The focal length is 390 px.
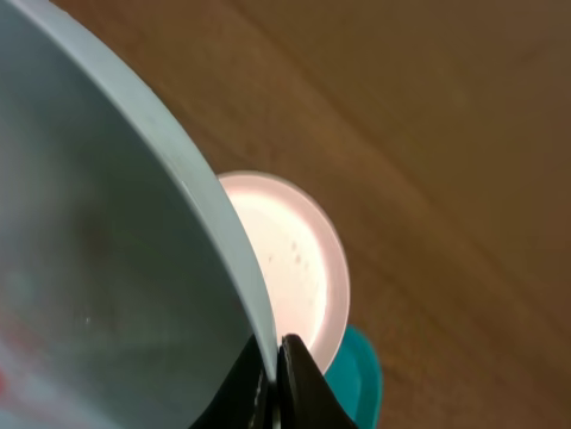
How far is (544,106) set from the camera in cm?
42.0

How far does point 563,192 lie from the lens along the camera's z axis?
0.500 metres

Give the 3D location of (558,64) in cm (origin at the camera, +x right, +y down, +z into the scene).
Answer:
(26.7, -14.6, 38.2)

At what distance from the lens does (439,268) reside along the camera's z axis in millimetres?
501

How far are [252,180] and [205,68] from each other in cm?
13.6

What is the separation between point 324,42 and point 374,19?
0.062 metres

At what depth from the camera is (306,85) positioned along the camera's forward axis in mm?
446

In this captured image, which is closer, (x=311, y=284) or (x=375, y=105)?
(x=311, y=284)

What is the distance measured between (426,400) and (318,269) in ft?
0.722

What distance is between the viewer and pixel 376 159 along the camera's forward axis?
48.6cm

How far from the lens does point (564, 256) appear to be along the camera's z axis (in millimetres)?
589

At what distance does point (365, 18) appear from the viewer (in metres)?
0.404

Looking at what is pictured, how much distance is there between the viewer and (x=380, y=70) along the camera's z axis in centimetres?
44.7

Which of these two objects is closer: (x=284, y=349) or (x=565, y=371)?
(x=284, y=349)

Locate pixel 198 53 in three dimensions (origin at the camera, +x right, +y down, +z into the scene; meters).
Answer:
(-0.084, -0.155, 0.367)

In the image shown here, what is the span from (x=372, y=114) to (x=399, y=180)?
0.090 m

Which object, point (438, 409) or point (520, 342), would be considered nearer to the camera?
point (438, 409)

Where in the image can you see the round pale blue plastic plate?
(75, 238)
